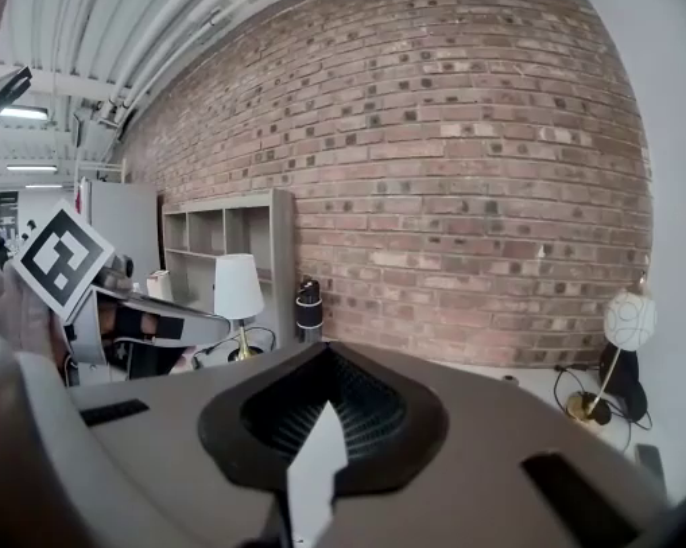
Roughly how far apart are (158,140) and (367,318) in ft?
6.704

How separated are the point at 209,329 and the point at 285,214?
0.594m

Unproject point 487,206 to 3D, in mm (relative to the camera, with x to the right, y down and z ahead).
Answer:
(422, -183, 509)

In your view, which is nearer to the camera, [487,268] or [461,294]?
[487,268]

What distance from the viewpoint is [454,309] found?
615 mm

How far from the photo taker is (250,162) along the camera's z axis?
0.774 metres

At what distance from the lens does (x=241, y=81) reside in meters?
0.689

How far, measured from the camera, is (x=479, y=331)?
23.60 inches

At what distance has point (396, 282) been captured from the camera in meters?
0.665

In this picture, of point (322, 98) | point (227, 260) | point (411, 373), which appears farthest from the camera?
point (322, 98)

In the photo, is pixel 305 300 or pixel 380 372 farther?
pixel 305 300

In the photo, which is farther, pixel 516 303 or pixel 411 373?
pixel 516 303

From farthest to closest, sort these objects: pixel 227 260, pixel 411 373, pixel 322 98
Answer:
pixel 322 98 → pixel 227 260 → pixel 411 373

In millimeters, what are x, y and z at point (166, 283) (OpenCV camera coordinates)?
(-905, 76, 853)

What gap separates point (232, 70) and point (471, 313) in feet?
5.176

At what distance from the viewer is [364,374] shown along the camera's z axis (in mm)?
76

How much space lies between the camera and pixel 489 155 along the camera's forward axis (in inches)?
18.36

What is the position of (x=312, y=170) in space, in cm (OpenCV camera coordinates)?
(-11.1, -37.7, 67.9)

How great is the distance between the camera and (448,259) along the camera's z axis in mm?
589

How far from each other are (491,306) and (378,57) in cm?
92.0

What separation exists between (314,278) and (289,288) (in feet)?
0.356

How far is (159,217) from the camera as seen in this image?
1183 mm

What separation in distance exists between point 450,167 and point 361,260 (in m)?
0.406
